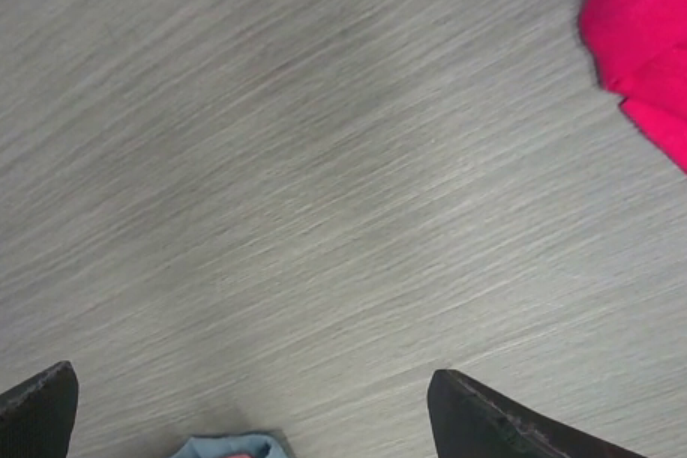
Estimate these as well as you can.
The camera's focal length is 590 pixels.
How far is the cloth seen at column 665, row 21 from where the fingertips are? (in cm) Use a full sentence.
From the end effector fingertips to the cloth seen at column 665, row 21 it is 25.8 cm.
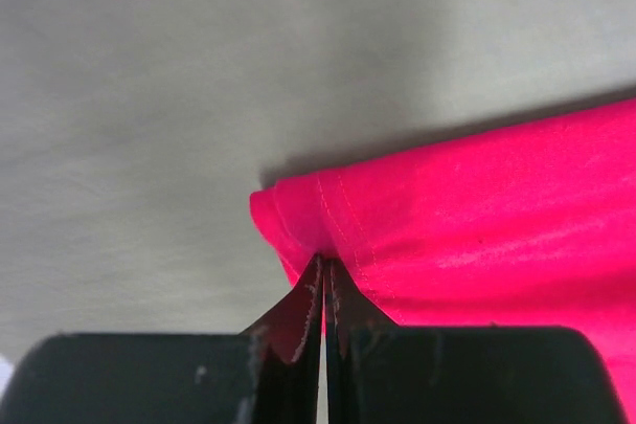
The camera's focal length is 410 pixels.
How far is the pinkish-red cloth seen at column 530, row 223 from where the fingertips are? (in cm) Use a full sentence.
From the end effector fingertips to the pinkish-red cloth seen at column 530, row 223 it is 7.1 cm.
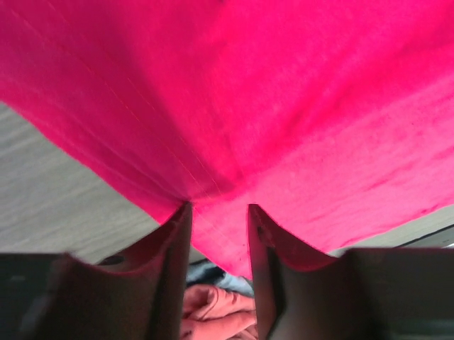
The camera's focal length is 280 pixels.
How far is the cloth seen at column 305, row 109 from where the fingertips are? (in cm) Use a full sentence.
From the end effector fingertips to the cloth seen at column 305, row 109 it is 6.5 cm.
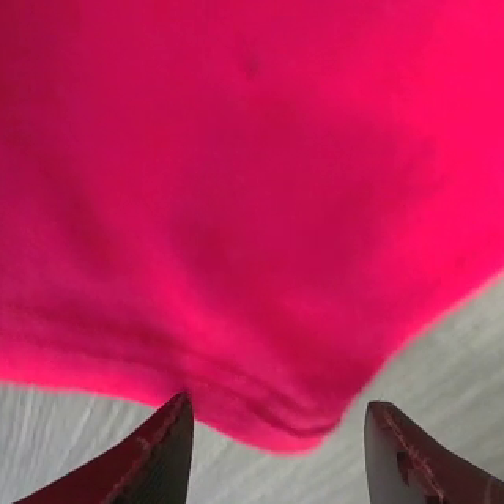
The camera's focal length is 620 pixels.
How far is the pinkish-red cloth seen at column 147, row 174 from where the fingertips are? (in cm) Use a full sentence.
From the end effector fingertips to the pinkish-red cloth seen at column 147, row 174 it is 6.6 cm.
